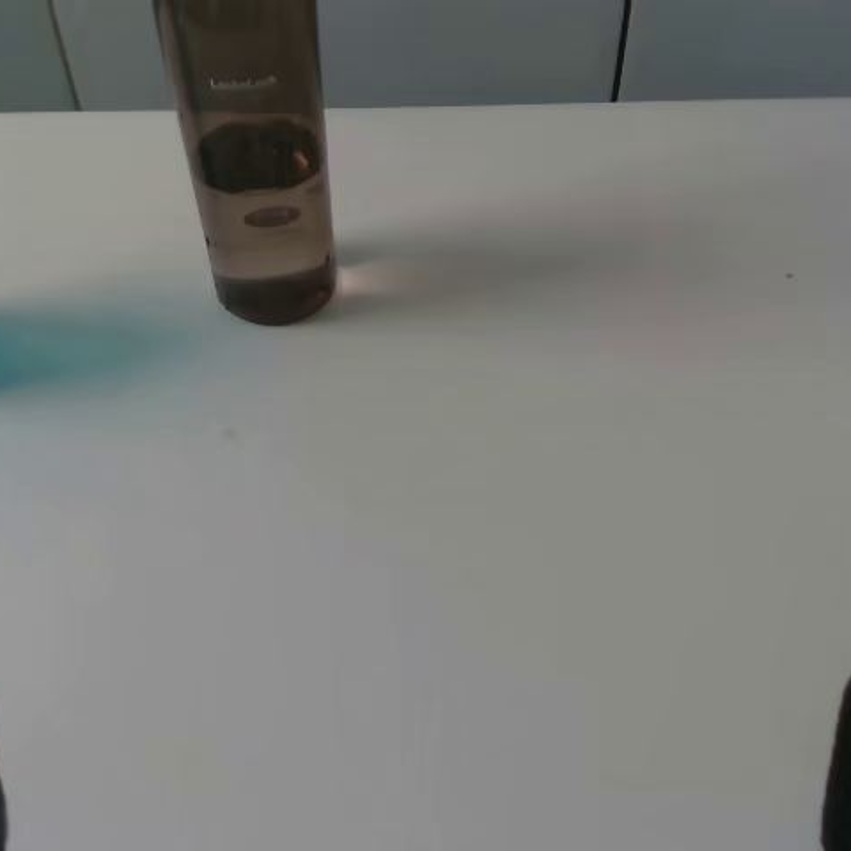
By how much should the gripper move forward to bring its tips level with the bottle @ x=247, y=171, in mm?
374 mm
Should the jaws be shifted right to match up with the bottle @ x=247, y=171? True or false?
false
